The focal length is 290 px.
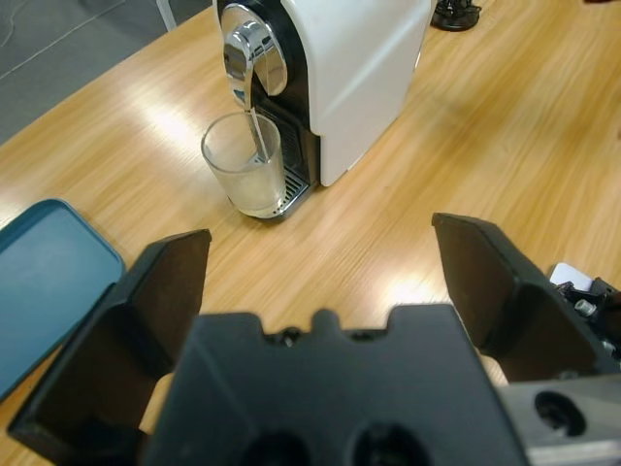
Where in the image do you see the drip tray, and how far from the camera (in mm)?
(291,198), 342 mm

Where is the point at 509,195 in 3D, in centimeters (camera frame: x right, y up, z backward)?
(25.1, 7.3, -37.4)

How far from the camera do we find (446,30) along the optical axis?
0.51m

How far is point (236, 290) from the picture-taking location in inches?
12.73

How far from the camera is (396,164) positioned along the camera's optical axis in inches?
15.46

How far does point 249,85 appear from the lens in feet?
0.74

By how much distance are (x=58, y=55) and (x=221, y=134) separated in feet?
7.28

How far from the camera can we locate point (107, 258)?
1.094 feet

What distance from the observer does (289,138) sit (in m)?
0.29

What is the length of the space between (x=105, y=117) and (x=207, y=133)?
27.3cm

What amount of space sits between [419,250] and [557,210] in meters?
0.19

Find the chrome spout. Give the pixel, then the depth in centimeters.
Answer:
(248, 58), 20.9 centimeters

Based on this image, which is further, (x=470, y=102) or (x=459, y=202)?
(x=470, y=102)

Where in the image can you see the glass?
[243,174]

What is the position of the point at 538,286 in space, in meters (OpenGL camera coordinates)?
(0.055, -0.009, -0.071)

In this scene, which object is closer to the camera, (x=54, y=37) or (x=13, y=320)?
(x=13, y=320)

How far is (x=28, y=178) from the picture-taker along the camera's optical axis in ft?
1.24

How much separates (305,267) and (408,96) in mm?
319

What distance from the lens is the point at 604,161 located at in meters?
0.40

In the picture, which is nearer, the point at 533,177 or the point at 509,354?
the point at 509,354
